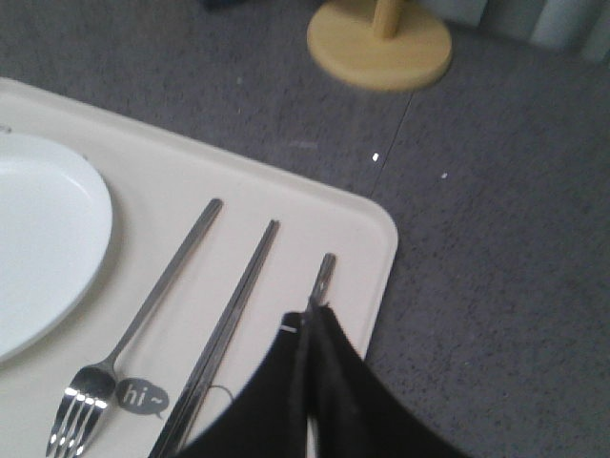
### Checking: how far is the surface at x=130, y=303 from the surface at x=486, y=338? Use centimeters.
Just about 22.9 centimeters.

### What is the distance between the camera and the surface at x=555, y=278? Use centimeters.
About 33.8 centimeters from the camera.

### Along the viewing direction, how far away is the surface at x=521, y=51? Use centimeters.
I'd say 50.4 centimeters.

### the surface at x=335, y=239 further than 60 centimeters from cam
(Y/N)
N.

